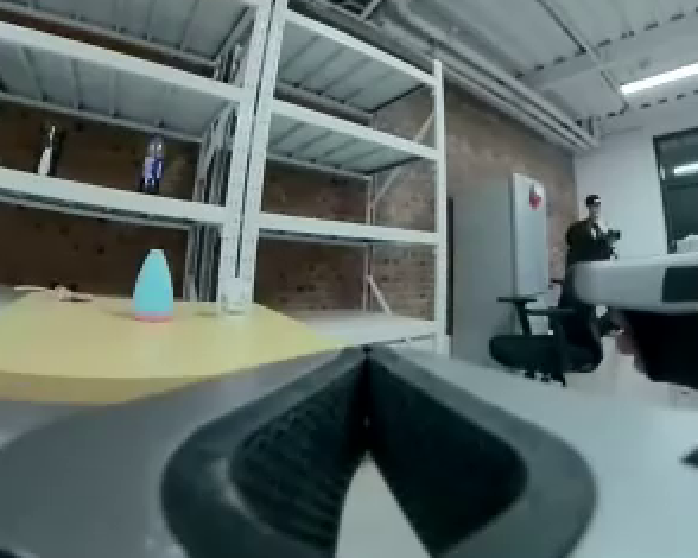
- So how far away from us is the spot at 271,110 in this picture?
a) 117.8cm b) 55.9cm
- a
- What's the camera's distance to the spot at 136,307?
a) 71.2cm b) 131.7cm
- a
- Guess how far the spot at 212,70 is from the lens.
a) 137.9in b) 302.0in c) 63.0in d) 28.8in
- c
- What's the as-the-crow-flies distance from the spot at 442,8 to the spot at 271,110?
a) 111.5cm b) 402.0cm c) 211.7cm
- c
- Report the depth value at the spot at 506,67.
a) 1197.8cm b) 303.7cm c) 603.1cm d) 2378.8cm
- b
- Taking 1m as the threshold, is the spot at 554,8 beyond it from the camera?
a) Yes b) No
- a
